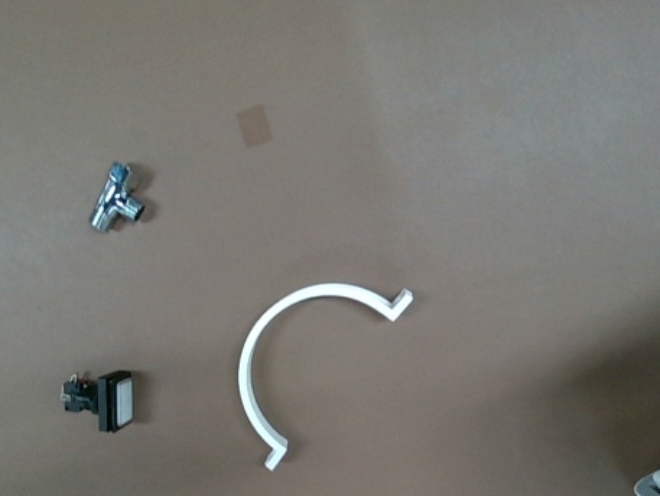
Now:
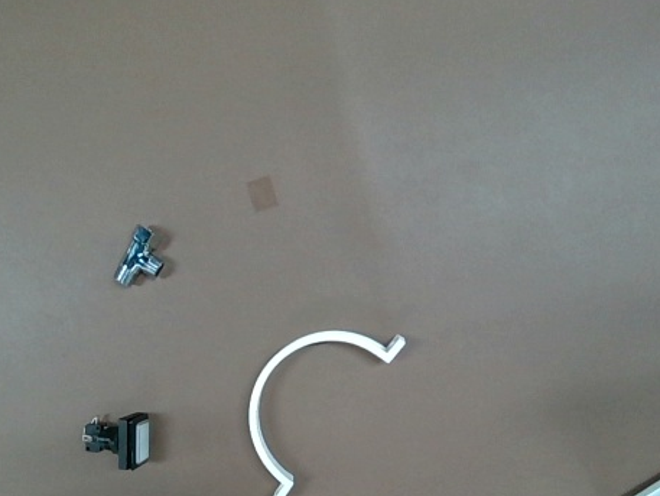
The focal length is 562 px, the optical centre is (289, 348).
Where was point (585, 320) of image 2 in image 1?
[618, 275]
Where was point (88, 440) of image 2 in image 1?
[67, 399]
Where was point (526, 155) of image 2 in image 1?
[561, 81]
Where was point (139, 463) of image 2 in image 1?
[121, 425]
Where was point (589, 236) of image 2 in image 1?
[630, 178]
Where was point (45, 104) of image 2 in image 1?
[7, 19]
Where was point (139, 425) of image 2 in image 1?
[120, 385]
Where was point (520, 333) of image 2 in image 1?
[543, 289]
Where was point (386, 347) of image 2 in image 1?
[391, 303]
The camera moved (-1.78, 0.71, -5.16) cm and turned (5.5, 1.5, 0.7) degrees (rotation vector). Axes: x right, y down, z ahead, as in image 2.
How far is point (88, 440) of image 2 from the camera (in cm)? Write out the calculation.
In image 1: (67, 399)
Lens distortion: small
Corrected for the turn = (67, 399) rotated by (-5.5, -1.5, -0.7) degrees = (48, 458)
Disparity in x = 48 - 88 = -40 px
Pixels from centre = 48 - 289 = -241 px
Depth = (focal length * move right - pixels from centre * move ahead) / disparity = (562 * (-1.78) - (-241) * (-5.16)) / (-40) = (-1000.36 - 1243.56) / (-40) = -2243.92 / (-40) = 56.1 cm
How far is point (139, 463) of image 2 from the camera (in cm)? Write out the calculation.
In image 1: (121, 425)
Lens distortion: small
Corrected for the turn = (121, 425) rotated by (-5.5, -1.5, -0.7) degrees = (103, 484)
Disparity in x = 103 - 139 = -36 px
Pixels from centre = 103 - 289 = -186 px
Depth = (focal length * move right - pixels from centre * move ahead) / disparity = (562 * (-1.78) - (-186) * (-5.16)) / (-36) = (-1000.36 - 959.76) / (-36) = -1960.12 / (-36) = 54.4 cm
